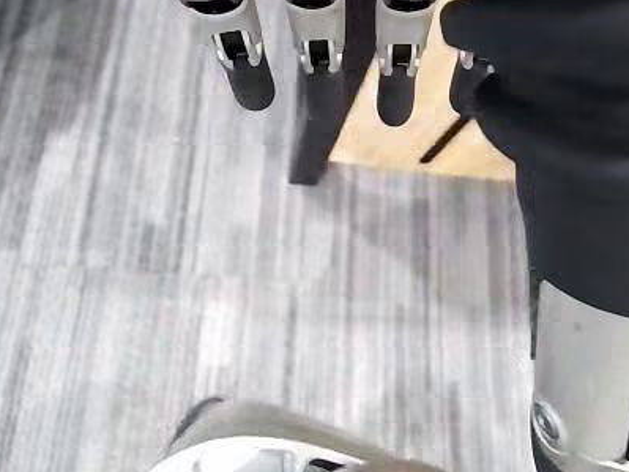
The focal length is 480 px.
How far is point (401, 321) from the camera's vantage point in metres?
0.581

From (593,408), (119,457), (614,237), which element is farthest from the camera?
(119,457)

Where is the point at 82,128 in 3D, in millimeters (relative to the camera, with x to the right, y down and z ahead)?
(-266, -125, 597)

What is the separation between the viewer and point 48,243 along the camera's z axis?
21.92 inches

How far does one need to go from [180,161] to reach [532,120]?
1.871 feet

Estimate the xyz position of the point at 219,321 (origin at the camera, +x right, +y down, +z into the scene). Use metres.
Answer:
(-0.104, 0.096, 0.556)

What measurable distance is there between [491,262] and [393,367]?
0.625 ft

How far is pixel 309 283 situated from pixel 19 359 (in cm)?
30.3

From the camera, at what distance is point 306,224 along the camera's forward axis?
23.41 inches

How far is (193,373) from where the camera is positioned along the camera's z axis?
0.541m

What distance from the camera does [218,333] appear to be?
553mm

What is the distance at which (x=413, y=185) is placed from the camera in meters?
0.625

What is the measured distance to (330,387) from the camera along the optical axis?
554 mm

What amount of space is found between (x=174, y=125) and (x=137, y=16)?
0.159 metres

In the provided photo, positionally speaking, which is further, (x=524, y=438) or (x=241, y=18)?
(x=524, y=438)

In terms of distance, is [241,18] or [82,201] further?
[82,201]

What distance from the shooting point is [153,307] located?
0.553m

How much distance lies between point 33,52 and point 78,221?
22.1 centimetres

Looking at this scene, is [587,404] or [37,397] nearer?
[587,404]

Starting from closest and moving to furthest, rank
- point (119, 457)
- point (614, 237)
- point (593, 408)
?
1. point (614, 237)
2. point (593, 408)
3. point (119, 457)

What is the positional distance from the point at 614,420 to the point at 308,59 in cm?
13.0

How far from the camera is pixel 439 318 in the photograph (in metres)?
0.587

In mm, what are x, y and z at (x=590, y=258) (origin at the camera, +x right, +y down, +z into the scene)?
(45, 4, 72)
